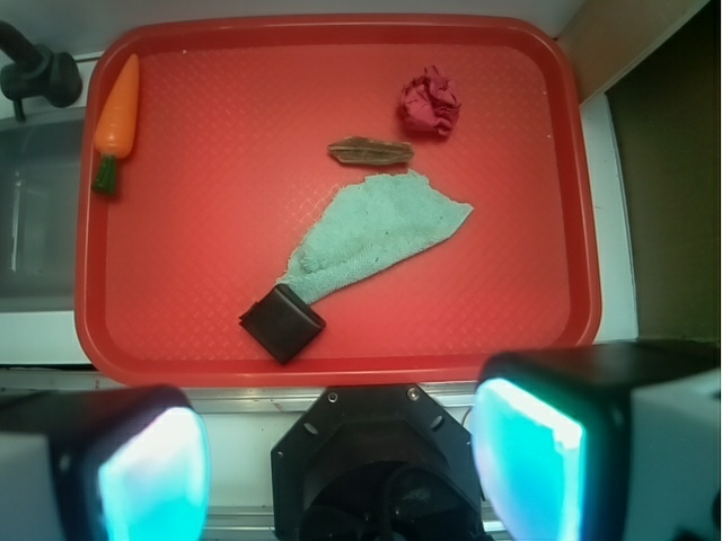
In camera coordinates, pixel (582, 245) has a depth of 291 mm.
The segment joining pixel (582, 245) and pixel (353, 375) has a length of 211 mm.
The camera is separated from pixel (353, 375) by 276 mm.
The camera sees pixel (542, 28) at a depth of 314 mm.
The z-distance from the camera to pixel (415, 188) is 300 mm.
The depth of pixel (249, 154) is 303 mm.
